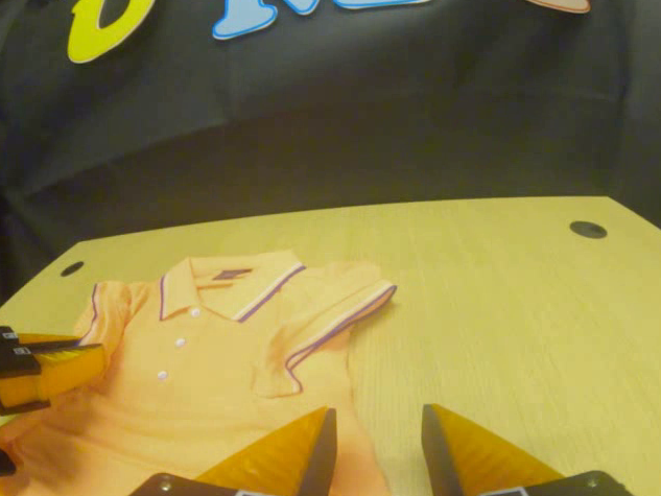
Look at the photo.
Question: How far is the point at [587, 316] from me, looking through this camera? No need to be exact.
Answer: ~22cm

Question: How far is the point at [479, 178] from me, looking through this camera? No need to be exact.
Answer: ~48cm

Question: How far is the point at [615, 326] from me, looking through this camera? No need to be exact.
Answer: ~20cm

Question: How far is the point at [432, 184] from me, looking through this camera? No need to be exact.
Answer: ~50cm

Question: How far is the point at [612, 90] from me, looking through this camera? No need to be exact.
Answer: ~35cm

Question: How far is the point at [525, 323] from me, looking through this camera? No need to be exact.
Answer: ~23cm

